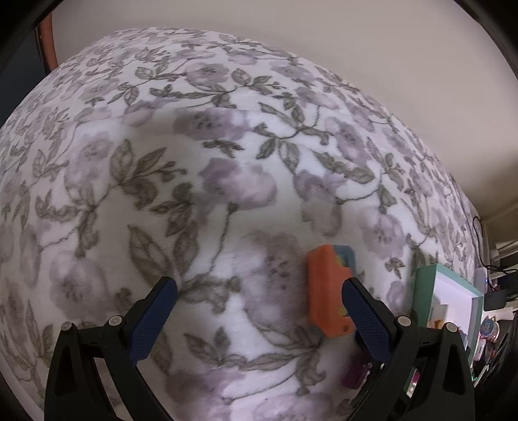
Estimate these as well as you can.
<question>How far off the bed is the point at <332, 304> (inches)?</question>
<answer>Its height is 0.8 in.</answer>
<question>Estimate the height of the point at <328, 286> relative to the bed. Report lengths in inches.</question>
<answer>It's 0.8 in up.</answer>
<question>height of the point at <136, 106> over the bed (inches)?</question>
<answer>Its height is 0.0 in.</answer>
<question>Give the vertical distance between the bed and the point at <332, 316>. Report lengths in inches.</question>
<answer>Its height is 0.8 in.</answer>
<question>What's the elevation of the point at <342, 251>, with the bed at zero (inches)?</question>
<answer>Its height is 0.6 in.</answer>
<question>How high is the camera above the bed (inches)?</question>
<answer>It's 5.6 in up.</answer>
